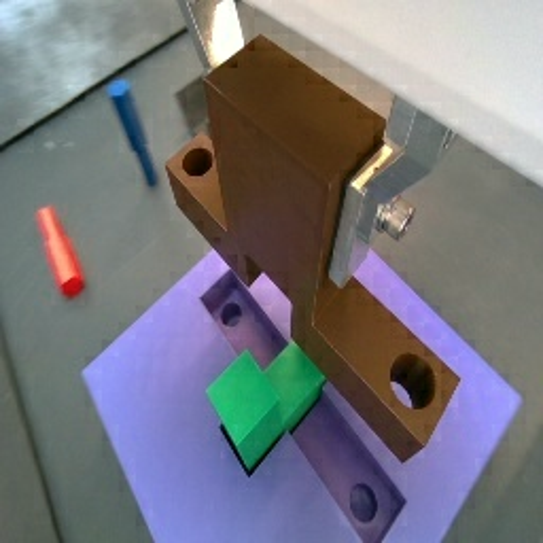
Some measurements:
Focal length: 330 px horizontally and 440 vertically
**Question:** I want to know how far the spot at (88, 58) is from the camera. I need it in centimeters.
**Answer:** Approximately 49.6 cm.

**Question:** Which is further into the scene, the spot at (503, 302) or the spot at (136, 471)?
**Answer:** The spot at (503, 302).

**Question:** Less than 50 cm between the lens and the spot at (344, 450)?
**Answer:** Yes.

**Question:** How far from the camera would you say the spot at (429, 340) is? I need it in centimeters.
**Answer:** Approximately 24.9 cm.

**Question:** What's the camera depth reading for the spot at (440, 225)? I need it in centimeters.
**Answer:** Approximately 35.7 cm.

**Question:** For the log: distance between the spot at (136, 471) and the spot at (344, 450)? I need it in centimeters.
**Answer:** Approximately 14.6 cm.

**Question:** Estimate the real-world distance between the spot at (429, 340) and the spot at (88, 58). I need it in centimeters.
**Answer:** Approximately 54.1 cm.

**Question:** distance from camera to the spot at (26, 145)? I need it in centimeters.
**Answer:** Approximately 46.6 cm.

